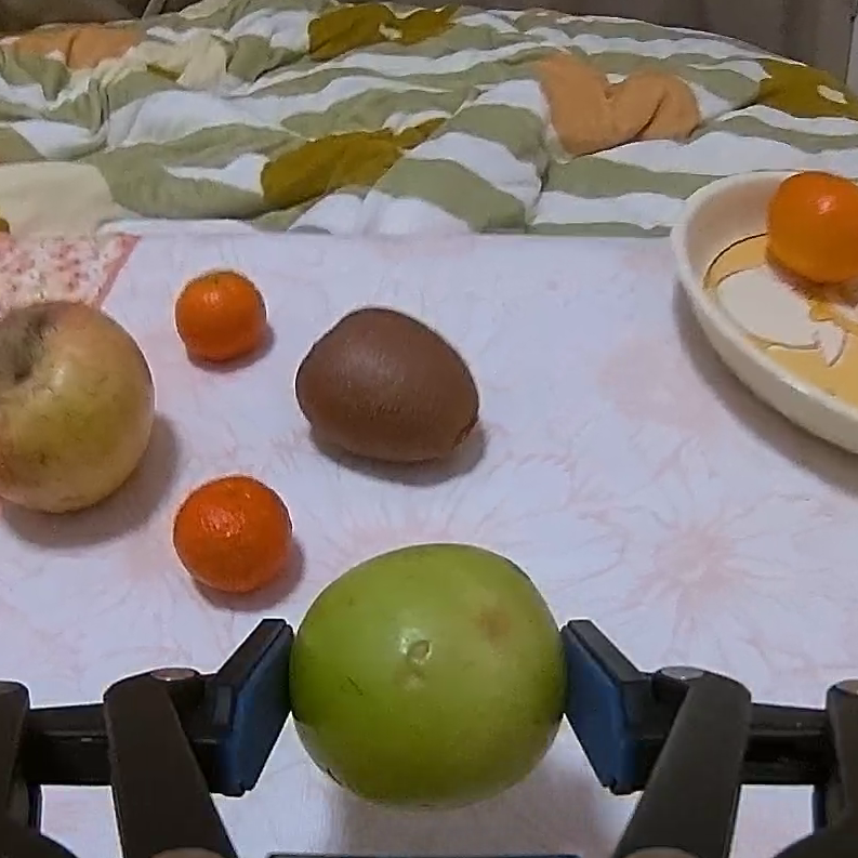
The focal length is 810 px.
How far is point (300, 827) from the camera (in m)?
0.194
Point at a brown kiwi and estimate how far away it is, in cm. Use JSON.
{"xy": [383, 386], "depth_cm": 26.3}
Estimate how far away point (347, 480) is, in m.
0.277
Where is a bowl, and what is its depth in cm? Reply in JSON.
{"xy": [725, 211], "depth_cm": 35.8}
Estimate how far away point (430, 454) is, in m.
0.269
